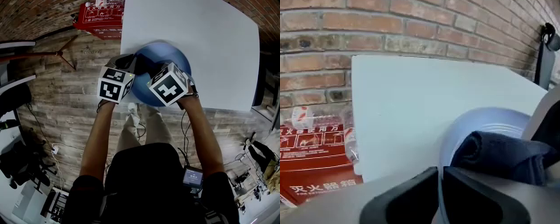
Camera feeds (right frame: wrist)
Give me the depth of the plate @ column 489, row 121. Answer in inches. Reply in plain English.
The camera is separated from the plate @ column 489, row 121 by 7.3 in.

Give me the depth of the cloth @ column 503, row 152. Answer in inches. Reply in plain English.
The camera is separated from the cloth @ column 503, row 152 by 3.8 in.

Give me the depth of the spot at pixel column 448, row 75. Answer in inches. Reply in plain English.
The camera is separated from the spot at pixel column 448, row 75 by 15.1 in.

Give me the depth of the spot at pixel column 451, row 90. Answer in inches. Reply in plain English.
The camera is separated from the spot at pixel column 451, row 90 by 11.9 in.

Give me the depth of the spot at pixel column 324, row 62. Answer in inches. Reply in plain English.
The camera is separated from the spot at pixel column 324, row 62 by 14.2 in.

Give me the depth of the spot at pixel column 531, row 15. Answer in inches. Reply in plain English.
The camera is separated from the spot at pixel column 531, row 15 by 21.7 in.

